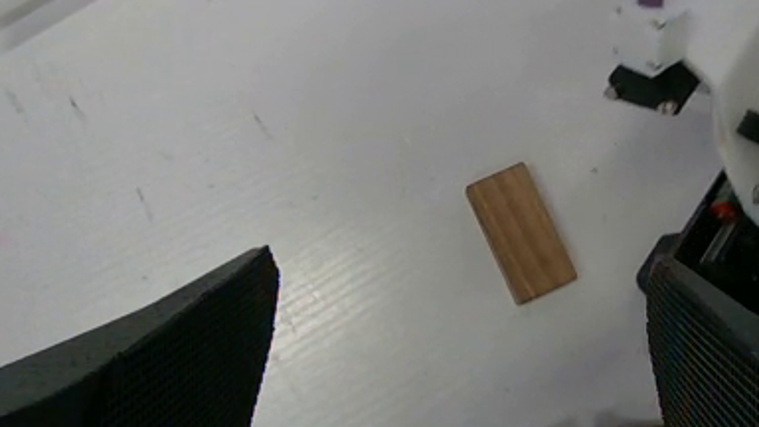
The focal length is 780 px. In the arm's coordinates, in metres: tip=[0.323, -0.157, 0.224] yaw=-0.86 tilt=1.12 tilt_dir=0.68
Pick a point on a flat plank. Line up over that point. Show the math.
Flat plank: at (520, 232)
Going straight down, the gripper lands at: (449, 320)
Offset right in the image ≈ 0.032 m
Offset up in the image ≈ 0.040 m
Image right, in the arm's axes = (cos(yaw), sin(yaw)) = (cos(-0.86), sin(-0.86)) = (0.652, -0.758)
Image up, in the arm's axes = (-sin(yaw), cos(yaw)) = (0.758, 0.652)
Move = offset right * image right + offset up * image up = 0.032 * (0.652, -0.758) + 0.040 * (0.758, 0.652) = (0.051, 0.002) m
New position = tip + move = (0.323, -0.157) + (0.051, 0.002) = (0.374, -0.155) m
Distance to move = sqrt(0.051^2 + 0.002^2) = 0.051 m
Lined up before the move (within 0.02 m)? 0.051 >= 0.02, so no
